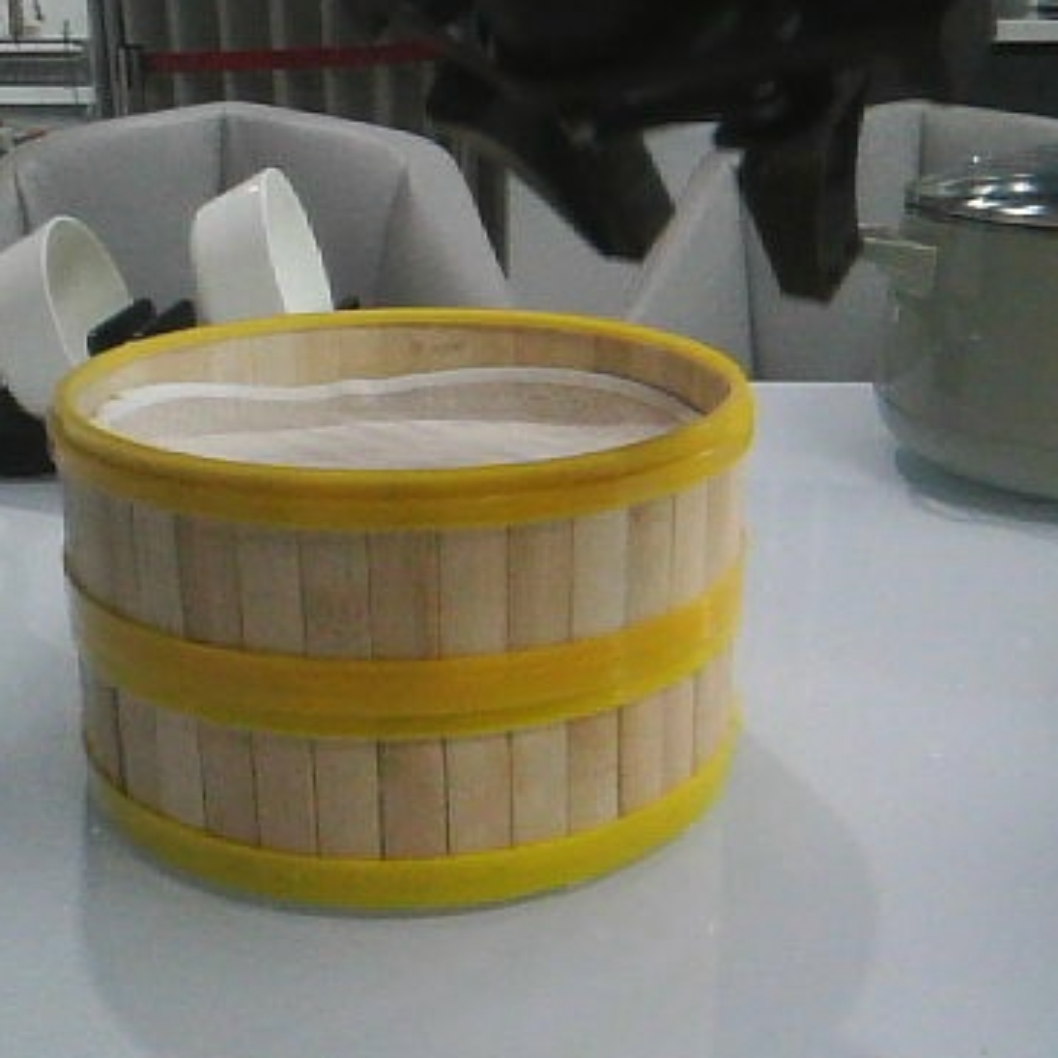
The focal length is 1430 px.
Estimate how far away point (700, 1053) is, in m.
0.353
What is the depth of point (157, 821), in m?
0.415
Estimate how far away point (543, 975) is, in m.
0.382
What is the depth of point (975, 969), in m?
0.382
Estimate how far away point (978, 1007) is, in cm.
36.8
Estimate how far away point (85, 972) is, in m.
0.383
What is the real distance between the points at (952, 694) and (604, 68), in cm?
31.4
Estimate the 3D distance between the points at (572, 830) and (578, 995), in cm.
5.0
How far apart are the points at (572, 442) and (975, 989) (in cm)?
24.7
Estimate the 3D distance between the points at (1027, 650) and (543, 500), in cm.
28.7
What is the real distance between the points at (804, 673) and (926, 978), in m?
0.187
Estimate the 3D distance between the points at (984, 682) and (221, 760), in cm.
30.1
